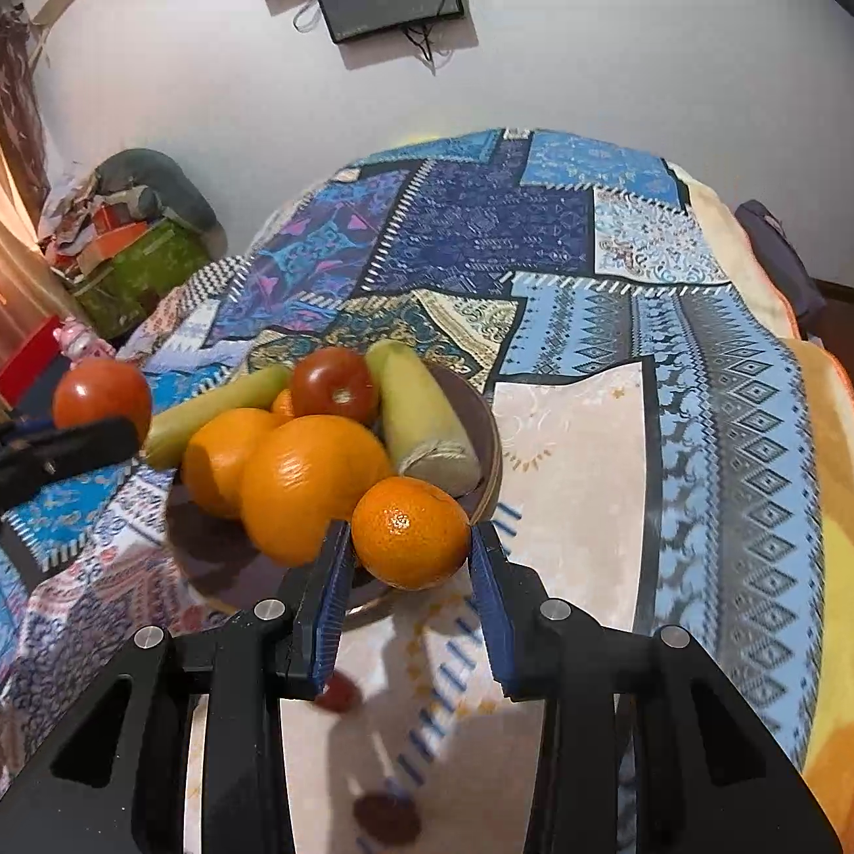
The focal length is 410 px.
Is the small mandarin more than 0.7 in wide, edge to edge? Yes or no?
yes
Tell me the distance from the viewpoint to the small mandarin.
approx. 4.2 in
